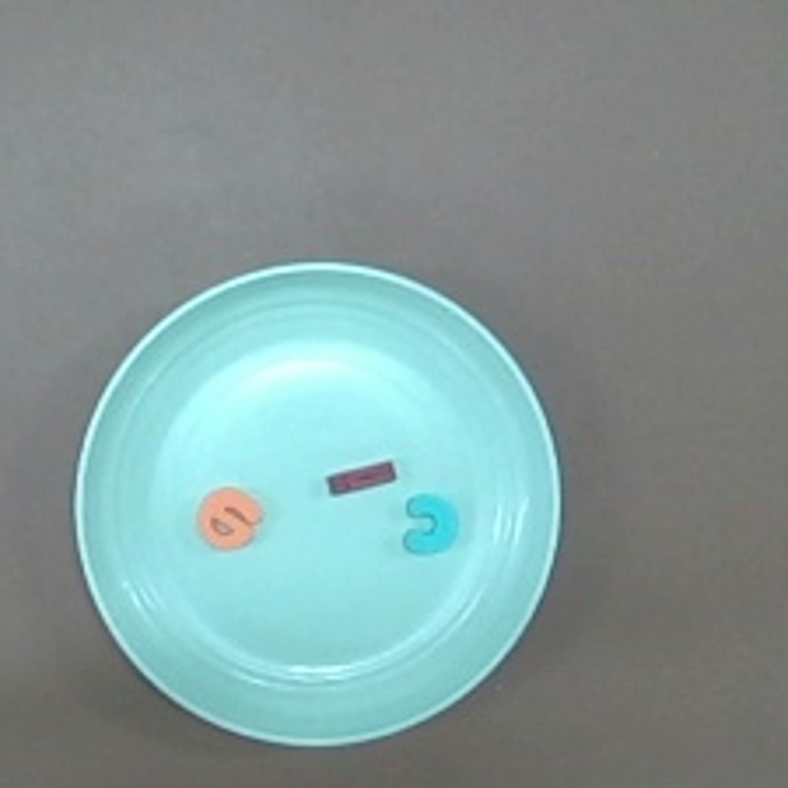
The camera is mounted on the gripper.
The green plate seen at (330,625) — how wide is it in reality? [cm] 20
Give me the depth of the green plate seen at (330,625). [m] 0.58
